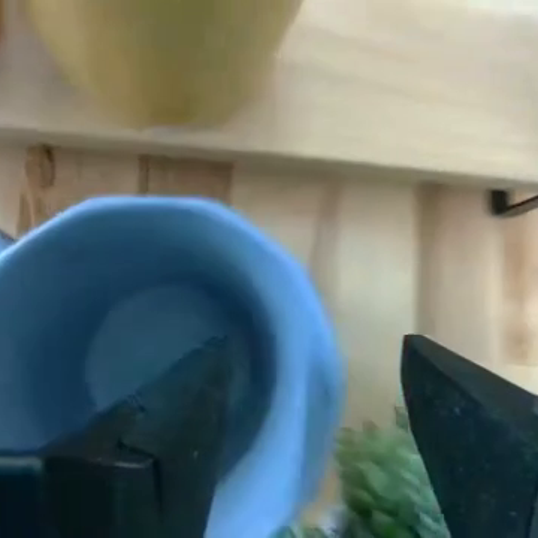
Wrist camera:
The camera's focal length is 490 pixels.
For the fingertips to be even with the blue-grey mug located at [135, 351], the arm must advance 7.4 centimetres.
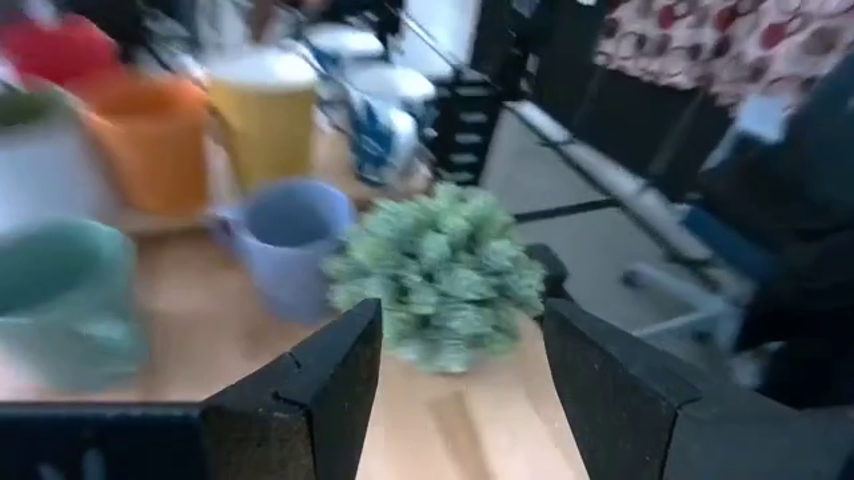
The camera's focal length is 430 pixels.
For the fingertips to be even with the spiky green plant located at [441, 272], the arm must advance 16.0 centimetres.
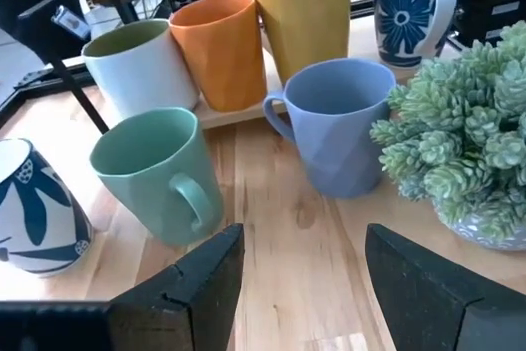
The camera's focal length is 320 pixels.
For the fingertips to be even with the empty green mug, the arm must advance 12.1 centimetres.
